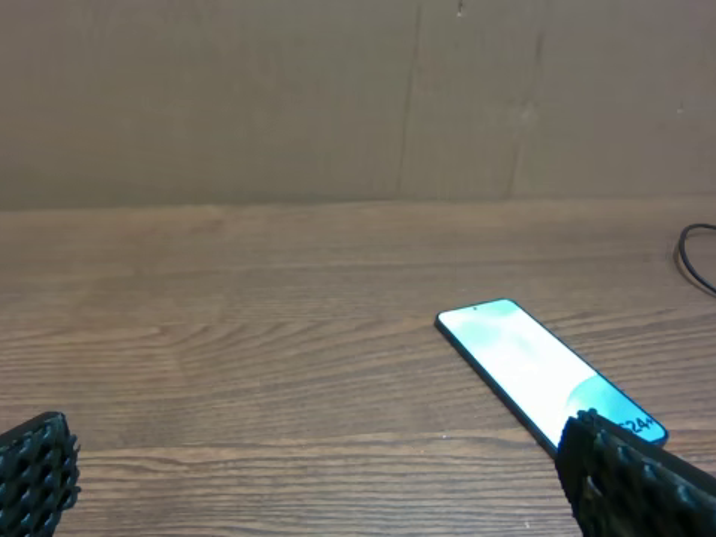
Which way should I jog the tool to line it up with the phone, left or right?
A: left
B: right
B

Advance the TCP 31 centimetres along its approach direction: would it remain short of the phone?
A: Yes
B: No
B

